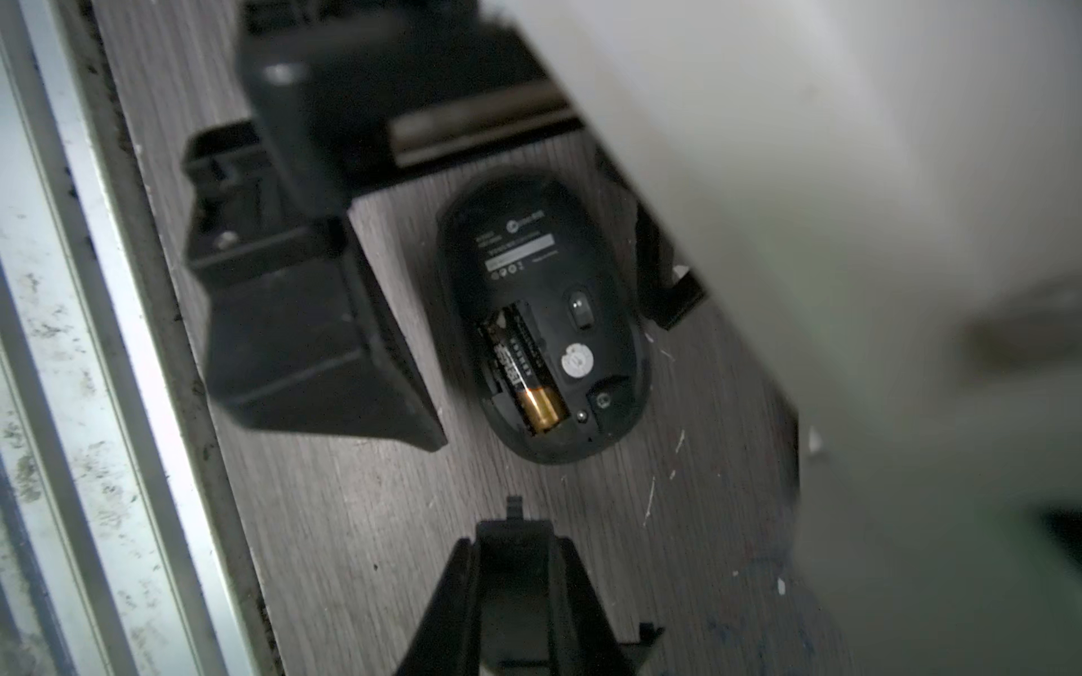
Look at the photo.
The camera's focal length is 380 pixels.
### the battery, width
about 0.014 m

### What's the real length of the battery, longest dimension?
about 0.041 m

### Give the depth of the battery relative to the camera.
about 0.127 m

